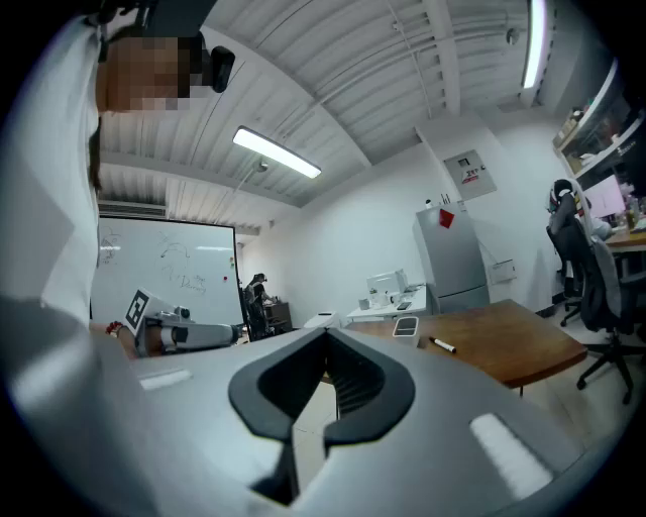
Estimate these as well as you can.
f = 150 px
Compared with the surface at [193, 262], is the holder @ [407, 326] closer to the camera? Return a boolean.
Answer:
true
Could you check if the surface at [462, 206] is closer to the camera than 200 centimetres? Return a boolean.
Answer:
true
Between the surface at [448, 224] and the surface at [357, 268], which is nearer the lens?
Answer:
the surface at [448, 224]
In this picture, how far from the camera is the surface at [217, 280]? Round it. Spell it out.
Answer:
one hundred eleven centimetres
